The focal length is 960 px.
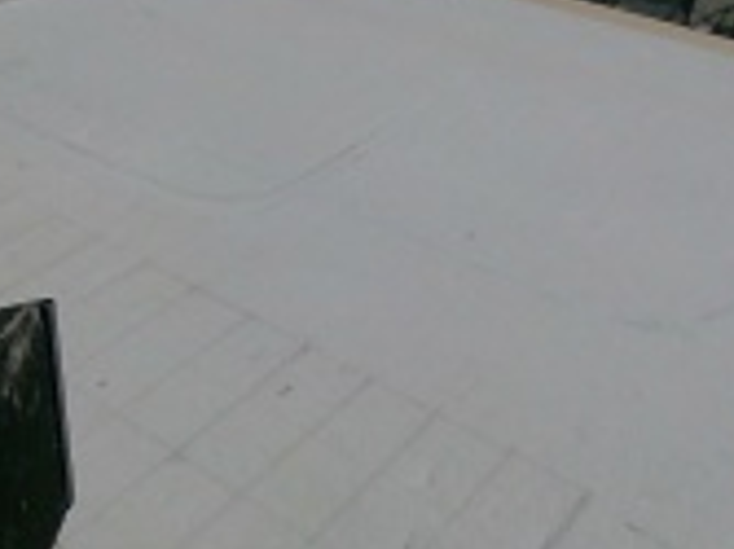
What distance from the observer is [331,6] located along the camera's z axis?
1.441 feet

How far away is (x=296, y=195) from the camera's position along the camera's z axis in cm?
30.4

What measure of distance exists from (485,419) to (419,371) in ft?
0.072

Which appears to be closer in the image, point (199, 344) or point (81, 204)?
point (199, 344)

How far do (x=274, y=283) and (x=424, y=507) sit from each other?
87 millimetres

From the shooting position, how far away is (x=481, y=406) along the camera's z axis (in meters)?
0.230

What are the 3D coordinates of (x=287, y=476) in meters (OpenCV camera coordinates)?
(-0.018, 0.045, 0.208)

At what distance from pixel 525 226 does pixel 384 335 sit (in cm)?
7.1

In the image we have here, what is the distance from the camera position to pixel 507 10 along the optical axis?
445 millimetres

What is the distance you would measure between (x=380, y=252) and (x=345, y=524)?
10.1cm

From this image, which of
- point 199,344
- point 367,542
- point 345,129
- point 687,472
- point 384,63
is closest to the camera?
point 367,542

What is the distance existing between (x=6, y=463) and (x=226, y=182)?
0.759 feet

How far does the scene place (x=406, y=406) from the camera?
0.749ft

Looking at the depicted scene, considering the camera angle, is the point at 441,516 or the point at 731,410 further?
the point at 731,410

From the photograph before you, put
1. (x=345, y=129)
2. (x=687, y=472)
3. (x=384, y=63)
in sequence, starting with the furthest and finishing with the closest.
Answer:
(x=384, y=63), (x=345, y=129), (x=687, y=472)

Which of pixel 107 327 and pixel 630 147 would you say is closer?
pixel 107 327

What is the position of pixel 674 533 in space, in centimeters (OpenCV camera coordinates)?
(6.5, 5.5, 20.2)

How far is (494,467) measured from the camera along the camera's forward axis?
0.703 feet

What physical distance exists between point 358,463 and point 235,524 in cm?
3.2

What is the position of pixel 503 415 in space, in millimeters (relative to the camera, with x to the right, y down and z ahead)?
(32, 34, 229)

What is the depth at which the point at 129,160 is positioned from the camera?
12.48 inches

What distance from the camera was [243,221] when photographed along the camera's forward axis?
11.45 inches

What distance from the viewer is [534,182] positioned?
318 mm
